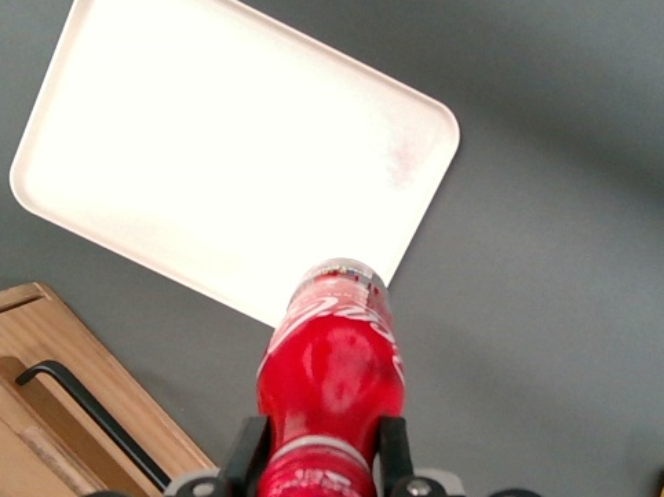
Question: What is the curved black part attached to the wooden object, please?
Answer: It appears to be a handle.

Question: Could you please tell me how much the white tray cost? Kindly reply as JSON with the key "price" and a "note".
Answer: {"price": null, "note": "Sorry, the price can't be told from the photo."}

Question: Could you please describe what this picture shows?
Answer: A gripper holds a red item with white lettering above a grey surface, with a white rectangular tray and a wooden object with a black handle nearby.

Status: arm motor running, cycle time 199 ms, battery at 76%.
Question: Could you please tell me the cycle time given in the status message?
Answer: It is 199 ms.

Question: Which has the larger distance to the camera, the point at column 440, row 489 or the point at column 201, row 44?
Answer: point at column 201, row 44

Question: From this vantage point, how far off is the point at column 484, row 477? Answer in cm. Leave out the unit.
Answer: 55.0

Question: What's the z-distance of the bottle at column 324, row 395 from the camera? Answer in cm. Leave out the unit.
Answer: 13.4

